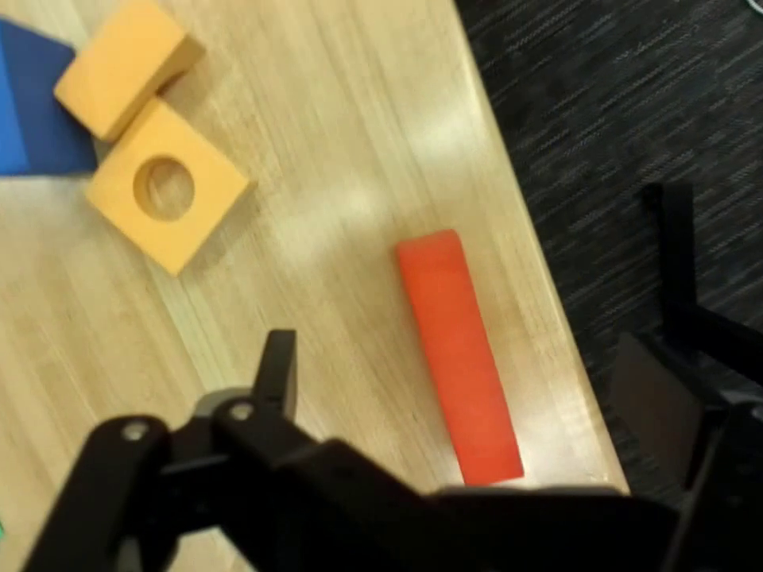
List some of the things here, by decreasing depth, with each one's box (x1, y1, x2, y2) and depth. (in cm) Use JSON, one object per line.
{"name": "yellow block", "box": [87, 98, 252, 275], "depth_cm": 34.9}
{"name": "red block", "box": [397, 230, 524, 485], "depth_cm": 33.3}
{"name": "yellow block", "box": [54, 0, 203, 141], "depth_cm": 32.3}

